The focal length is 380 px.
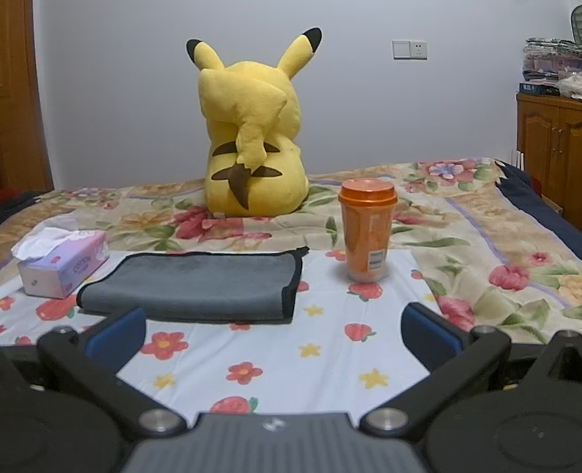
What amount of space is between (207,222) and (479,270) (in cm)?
54.4

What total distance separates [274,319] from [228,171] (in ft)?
1.46

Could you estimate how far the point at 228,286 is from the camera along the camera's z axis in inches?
20.09

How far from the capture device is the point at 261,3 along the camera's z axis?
153.7 cm

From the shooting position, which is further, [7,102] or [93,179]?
[93,179]

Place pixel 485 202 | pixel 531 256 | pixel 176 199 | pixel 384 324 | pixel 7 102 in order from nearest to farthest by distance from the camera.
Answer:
pixel 384 324 < pixel 531 256 < pixel 485 202 < pixel 176 199 < pixel 7 102

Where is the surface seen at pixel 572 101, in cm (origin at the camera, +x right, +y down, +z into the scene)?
(112.1, -50.8, 115.8)

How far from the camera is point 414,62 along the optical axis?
1.61 metres

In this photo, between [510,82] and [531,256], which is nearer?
[531,256]

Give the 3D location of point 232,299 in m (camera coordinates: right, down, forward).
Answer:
(-0.069, 0.076, 0.460)

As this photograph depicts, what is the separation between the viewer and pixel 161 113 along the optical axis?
174.4 cm

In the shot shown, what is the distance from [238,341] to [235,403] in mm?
96

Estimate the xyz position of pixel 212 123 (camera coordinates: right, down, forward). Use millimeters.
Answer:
(-176, -254, 833)

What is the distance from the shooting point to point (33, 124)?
1653 mm

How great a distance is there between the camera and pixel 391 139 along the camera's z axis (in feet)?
5.79

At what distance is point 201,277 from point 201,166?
4.566 ft

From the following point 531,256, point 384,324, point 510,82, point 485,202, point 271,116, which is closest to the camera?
point 384,324

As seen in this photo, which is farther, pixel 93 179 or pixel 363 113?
pixel 93 179

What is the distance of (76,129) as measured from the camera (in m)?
1.78

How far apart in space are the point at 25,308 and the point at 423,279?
58.5 cm

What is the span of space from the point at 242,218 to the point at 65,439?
0.78 metres

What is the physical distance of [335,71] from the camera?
1.66m

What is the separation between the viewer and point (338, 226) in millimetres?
780
